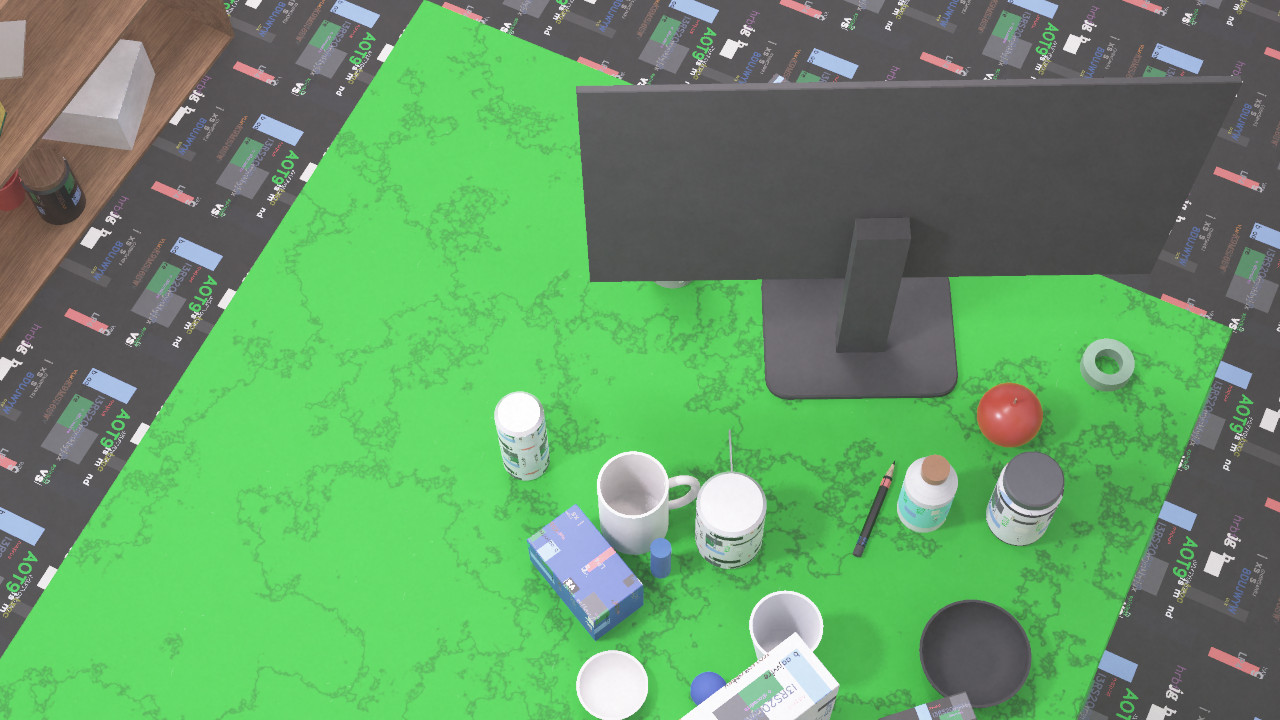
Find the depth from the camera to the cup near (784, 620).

roughly 2.11 m

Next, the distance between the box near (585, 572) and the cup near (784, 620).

roughly 0.22 m

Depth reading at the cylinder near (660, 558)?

roughly 2.10 m

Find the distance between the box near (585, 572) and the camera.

roughly 2.09 m

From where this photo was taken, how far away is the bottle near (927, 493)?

roughly 2.09 m

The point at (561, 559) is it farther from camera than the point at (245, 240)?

no

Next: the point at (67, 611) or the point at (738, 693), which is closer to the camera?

the point at (738, 693)

